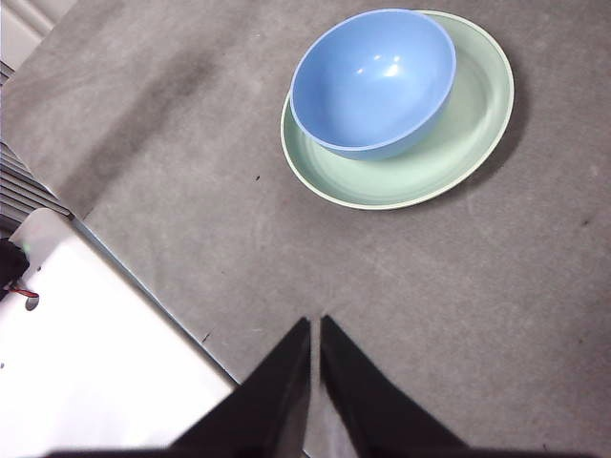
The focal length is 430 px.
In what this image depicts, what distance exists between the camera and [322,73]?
1.278 feet

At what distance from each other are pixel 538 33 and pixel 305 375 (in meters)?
0.393

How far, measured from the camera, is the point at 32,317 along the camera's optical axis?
457mm

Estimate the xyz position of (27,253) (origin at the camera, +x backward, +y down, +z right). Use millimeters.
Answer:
(-496, 30, -328)

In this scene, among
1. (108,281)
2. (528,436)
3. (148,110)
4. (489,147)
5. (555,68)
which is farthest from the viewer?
(148,110)

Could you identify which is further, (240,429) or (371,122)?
(371,122)

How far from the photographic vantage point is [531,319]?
298 millimetres

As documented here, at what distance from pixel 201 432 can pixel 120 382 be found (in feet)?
1.220

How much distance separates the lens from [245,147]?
442mm

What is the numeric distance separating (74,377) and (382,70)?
408 mm

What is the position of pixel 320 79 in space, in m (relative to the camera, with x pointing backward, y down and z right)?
(-0.390, -0.134, 0.006)

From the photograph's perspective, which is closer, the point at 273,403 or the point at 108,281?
the point at 273,403

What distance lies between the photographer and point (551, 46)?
0.366 meters

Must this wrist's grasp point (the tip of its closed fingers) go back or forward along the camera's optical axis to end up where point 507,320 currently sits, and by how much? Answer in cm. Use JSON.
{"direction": "forward", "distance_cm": 17.9}

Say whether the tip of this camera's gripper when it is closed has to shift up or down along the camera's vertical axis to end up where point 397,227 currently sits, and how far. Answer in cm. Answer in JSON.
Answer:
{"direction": "up", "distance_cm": 3.0}

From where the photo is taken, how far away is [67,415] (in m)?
0.398

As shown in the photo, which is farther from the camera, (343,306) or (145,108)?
(145,108)

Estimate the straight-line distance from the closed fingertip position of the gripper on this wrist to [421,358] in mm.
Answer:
214

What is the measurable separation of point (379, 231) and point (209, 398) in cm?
19.8

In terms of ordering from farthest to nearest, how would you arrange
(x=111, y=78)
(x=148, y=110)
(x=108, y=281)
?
(x=111, y=78), (x=148, y=110), (x=108, y=281)

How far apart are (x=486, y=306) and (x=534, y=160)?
121 millimetres

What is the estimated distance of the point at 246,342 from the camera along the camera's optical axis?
0.363 metres

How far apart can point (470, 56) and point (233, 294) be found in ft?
0.970

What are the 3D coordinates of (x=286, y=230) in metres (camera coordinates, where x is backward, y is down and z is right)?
(-0.390, 0.003, -0.024)

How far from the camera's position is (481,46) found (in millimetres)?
365

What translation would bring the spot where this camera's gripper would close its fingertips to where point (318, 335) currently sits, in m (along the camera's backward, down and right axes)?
(-0.222, 0.057, 0.003)

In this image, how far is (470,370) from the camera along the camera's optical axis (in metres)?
0.299
